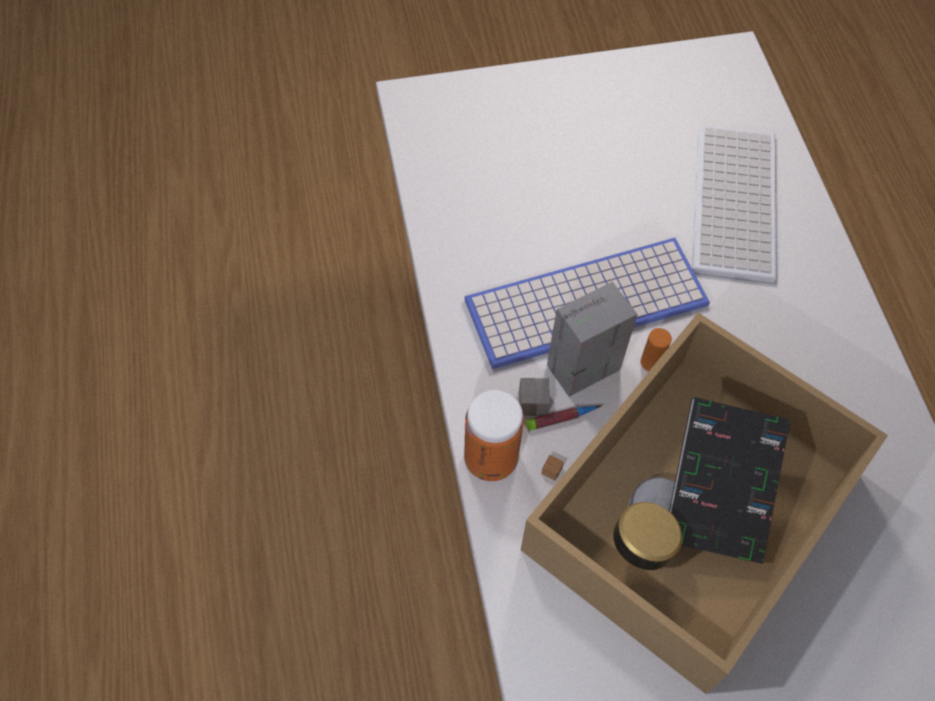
Prompt: Is the book at pixel x=728, y=479 in excess of 2.4 feet from the lens?
Response: Yes.

Prompt: In this picture, how far from the camera is the cylinder at pixel x=655, y=347? In feet, please.
Response: About 4.8 feet.

Prompt: Could you estimate how far the cube at pixel x=534, y=396 is from the camera? In feet, please.
Response: About 4.8 feet.

Prompt: Order the spot at pixel x=782, y=453 and the spot at pixel x=802, y=127 by distance to the camera: which is closest?
Response: The spot at pixel x=782, y=453.

